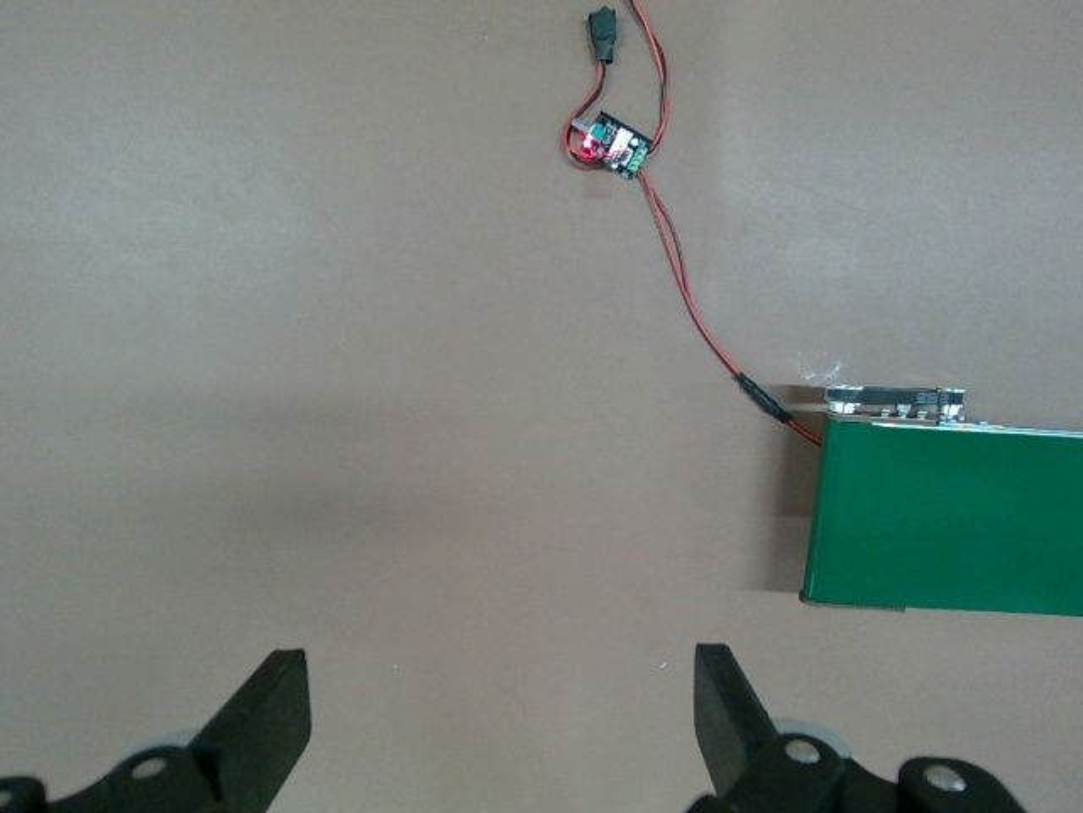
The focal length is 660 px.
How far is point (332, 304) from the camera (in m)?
0.558
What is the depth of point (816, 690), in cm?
61.4
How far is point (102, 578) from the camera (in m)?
0.600
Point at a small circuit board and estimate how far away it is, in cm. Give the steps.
Pixel: (618, 144)
Endpoints: (588, 126), (642, 162)
Apparent size = √((642 − 588)² + (162 − 126)²) = 65 px
Physical size ≈ 5.1 cm
Depth = focal length × physical size ÷ apparent size = 660 × 5.1 ÷ 65 = 51.8 cm
